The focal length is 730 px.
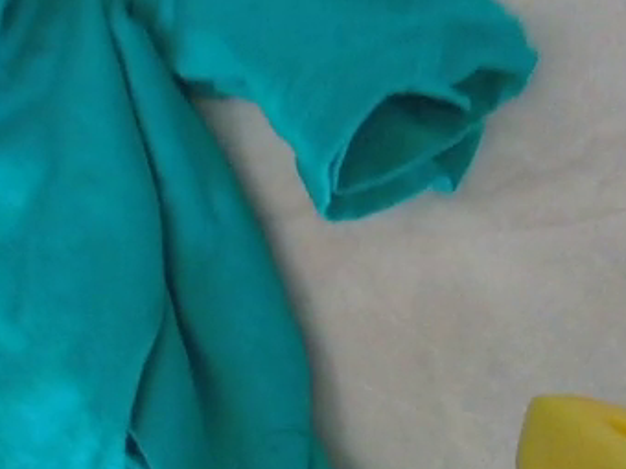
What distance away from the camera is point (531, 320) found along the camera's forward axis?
203 millimetres

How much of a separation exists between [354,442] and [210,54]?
0.394 feet

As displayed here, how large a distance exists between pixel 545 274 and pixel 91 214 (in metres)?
0.127

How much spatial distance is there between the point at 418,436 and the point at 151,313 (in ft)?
0.269

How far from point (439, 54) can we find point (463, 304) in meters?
0.069

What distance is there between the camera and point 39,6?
0.221 m

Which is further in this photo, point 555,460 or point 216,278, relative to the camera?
point 216,278

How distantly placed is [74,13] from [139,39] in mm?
24

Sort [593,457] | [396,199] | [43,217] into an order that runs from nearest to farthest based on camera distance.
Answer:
[593,457] < [396,199] < [43,217]

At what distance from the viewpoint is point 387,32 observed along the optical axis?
7.45 inches

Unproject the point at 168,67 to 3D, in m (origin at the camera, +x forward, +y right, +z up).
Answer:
(0.221, -0.045, 0.053)

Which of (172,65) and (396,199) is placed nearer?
(396,199)

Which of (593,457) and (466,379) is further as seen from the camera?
(466,379)

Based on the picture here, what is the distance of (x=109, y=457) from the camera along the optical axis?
20.8 cm

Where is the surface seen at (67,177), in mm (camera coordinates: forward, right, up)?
(213, -75, 17)

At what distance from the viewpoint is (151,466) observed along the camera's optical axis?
7.94 inches

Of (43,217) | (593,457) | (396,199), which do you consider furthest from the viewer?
(43,217)

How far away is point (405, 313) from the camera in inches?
8.43

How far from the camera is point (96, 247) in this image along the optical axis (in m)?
0.209

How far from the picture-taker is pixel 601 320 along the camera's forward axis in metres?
0.197

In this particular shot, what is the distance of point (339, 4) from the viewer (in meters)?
0.195

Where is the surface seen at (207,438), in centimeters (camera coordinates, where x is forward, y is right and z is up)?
(20.6, -3.0, -5.7)

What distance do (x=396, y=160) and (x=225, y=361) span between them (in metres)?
0.075
